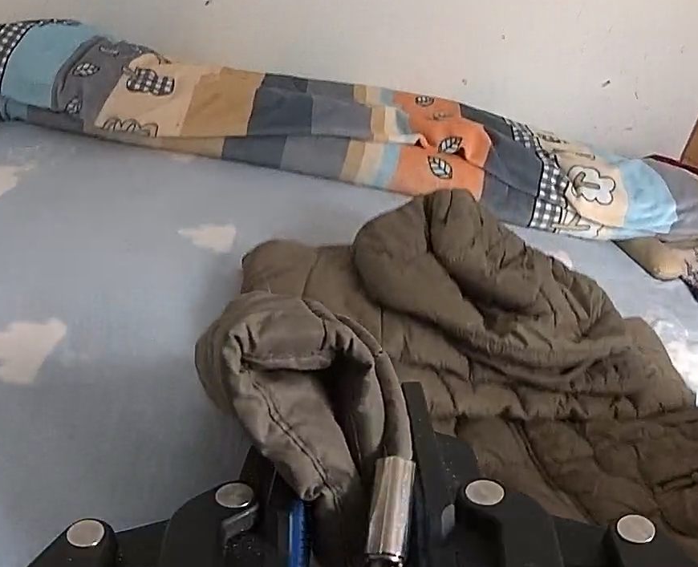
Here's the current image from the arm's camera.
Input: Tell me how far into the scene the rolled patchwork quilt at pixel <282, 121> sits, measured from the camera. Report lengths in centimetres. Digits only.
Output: 88.1
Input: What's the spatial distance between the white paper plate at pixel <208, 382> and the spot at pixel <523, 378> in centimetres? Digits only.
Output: No white paper plate visible
